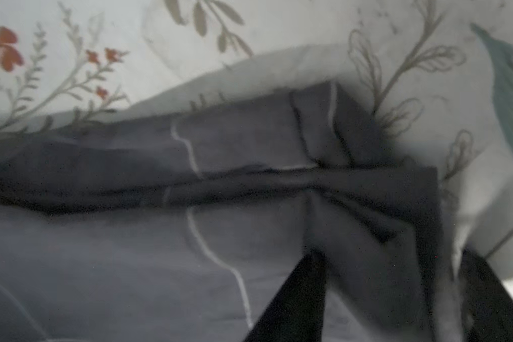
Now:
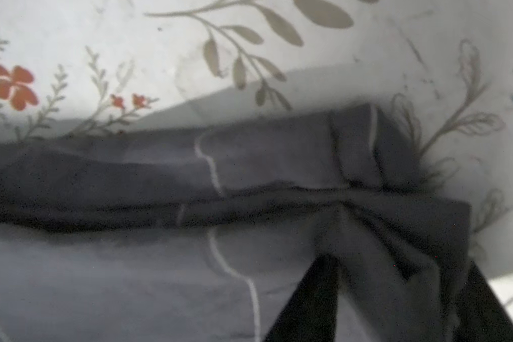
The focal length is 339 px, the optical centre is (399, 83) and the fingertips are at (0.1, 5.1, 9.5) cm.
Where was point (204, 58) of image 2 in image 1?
[166, 6]
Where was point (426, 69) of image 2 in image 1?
[380, 1]
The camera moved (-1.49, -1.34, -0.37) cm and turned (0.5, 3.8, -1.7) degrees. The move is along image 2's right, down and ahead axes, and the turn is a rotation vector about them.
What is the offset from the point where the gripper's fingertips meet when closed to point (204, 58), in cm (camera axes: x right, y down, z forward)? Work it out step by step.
Match in image 1: (166, 6)
Lens distortion: small
Corrected for the turn = (166, 6) rotated by (-0.5, -3.8, 1.7) degrees = (134, -2)
Parallax in x = 134 - 204 = -70 px
Pixels from centre = 134 - 399 = -265 px
Depth = (focal length · move right - pixels from centre · move ahead) / parallax = (339 · (-1.49) - (-265) · (-0.37)) / (-70) = (-505.11 - 98.05) / (-70) = -603.16 / (-70) = 8.6 cm
Right of the camera = (x - centre x) · depth / focal length = (204 - 399) · 8.6 / 339 = -4.9 cm
Down from the camera = (y - centre y) · depth / focal length = (58 - 83) · 8.6 / 339 = -0.6 cm
Offset = (right, down, depth) - fingertips = (-4.9, -0.6, 8.6) - (0.1, 5.1, 9.5) = (-5.0, -5.7, -0.9) cm
Between the fingers? no
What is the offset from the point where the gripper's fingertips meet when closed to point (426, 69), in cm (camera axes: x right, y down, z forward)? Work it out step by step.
Match in image 1: (380, 1)
Lens distortion: small
Corrected for the turn = (380, 1) rotated by (-0.5, -3.8, 1.7) degrees = (360, 3)
Parallax in x = 360 - 426 = -66 px
Pixels from centre = 360 - 399 = -39 px
Depth = (focal length · move right - pixels from centre · move ahead) / parallax = (339 · (-1.49) - (-39) · (-0.37)) / (-66) = (-505.11 - 14.43) / (-66) = -519.54 / (-66) = 7.9 cm
Right of the camera = (x - centre x) · depth / focal length = (426 - 399) · 7.9 / 339 = 0.6 cm
Down from the camera = (y - centre y) · depth / focal length = (69 - 83) · 7.9 / 339 = -0.3 cm
Offset = (right, down, depth) - fingertips = (0.6, -0.3, 7.9) - (0.1, 5.1, 9.5) = (0.5, -5.4, -1.6) cm
Between the fingers? no
